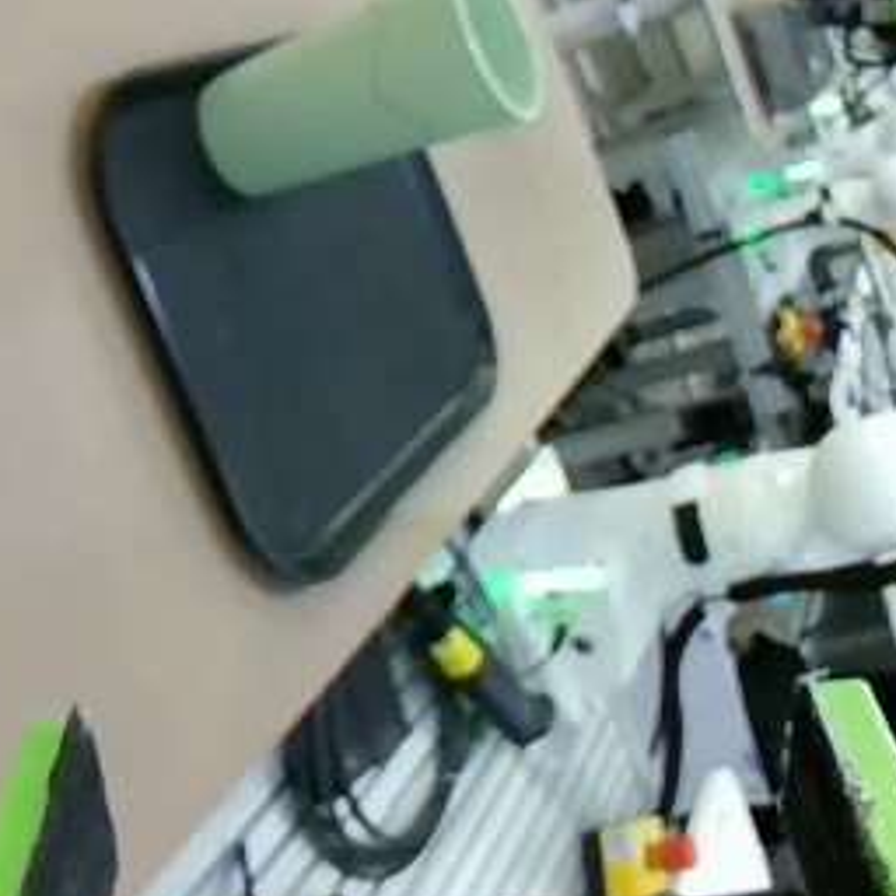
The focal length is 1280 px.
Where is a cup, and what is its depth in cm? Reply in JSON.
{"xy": [432, 64], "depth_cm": 56.3}
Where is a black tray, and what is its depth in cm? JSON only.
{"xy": [313, 316], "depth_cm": 69.3}
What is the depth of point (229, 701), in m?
0.540
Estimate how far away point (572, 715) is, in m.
1.108
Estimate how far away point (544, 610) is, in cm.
107.2
